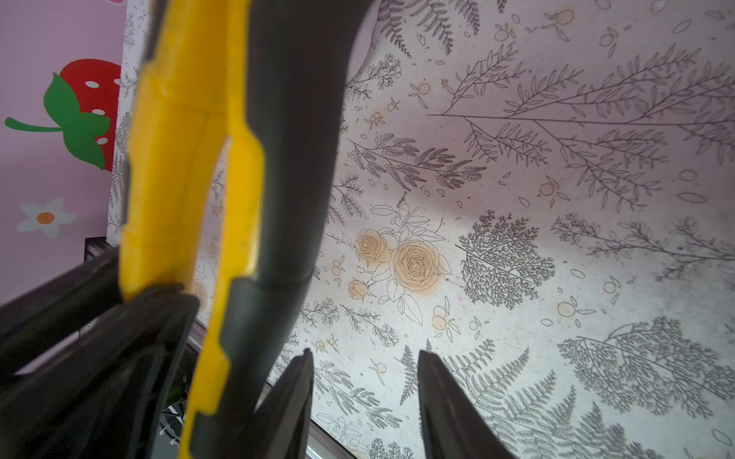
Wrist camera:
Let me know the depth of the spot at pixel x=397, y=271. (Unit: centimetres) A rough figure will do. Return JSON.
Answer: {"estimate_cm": 22}
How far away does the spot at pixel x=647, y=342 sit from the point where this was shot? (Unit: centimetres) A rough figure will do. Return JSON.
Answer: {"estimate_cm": 15}
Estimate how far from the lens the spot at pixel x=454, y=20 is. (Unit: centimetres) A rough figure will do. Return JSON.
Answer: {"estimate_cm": 18}
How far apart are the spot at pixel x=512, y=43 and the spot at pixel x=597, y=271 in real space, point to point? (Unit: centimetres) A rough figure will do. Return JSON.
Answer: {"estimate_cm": 14}
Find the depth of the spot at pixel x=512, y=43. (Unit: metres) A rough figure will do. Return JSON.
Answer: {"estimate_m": 0.17}
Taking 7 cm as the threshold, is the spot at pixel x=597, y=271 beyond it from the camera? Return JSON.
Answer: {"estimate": true}
